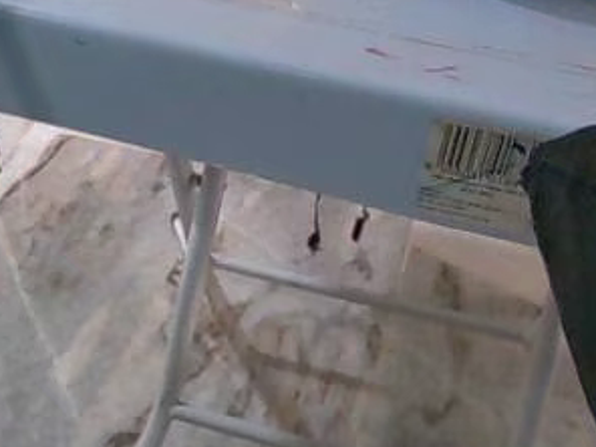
Need the farther of point <113, 256> and point <63, 121> from the camera.
a: point <113, 256>
b: point <63, 121>
Answer: a: point <113, 256>
From the camera's point of view, which is nearer: point <425, 117> or point <367, 351>?
a: point <367, 351>
b: point <425, 117>
Answer: b: point <425, 117>
Based on this photo, what's the distance between point <93, 276> and point <425, 117>?
a: 1.028 meters
b: 0.663 meters
Answer: a: 1.028 meters
What is the depth value of point <311, 129>?
a: 0.226 meters
b: 0.363 meters
Answer: a: 0.226 meters
Depth to point <97, 387>, please.
a: 1.047 meters
b: 0.570 meters
c: 0.311 meters
d: 1.921 meters
Answer: a: 1.047 meters
